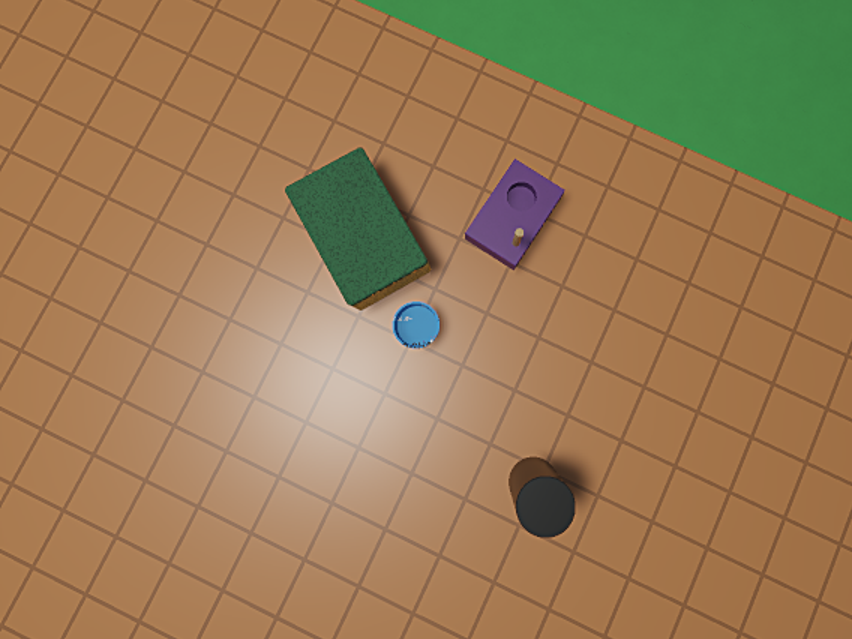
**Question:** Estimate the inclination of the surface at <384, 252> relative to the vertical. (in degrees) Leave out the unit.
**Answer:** 90

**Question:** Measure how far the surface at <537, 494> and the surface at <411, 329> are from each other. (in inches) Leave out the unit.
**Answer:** 6.1

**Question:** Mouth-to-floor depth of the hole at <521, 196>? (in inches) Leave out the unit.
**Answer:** 0.4

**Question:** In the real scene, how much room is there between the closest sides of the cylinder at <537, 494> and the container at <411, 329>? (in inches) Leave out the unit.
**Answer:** 4.3

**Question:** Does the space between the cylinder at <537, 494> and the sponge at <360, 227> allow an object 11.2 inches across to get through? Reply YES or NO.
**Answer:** NO.

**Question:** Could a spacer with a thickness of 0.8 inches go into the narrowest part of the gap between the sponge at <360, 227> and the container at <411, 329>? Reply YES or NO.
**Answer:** NO.

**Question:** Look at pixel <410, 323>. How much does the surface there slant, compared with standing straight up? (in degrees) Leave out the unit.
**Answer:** 90

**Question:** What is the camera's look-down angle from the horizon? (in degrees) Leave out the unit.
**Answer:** 83

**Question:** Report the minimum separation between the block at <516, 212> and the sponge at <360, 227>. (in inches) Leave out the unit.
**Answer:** 1.3

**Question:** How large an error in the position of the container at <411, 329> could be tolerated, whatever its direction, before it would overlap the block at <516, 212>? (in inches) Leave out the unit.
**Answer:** 2.3

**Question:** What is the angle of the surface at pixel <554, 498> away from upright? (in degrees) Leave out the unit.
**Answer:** 90

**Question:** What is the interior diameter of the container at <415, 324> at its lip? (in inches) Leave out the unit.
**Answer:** 1.3

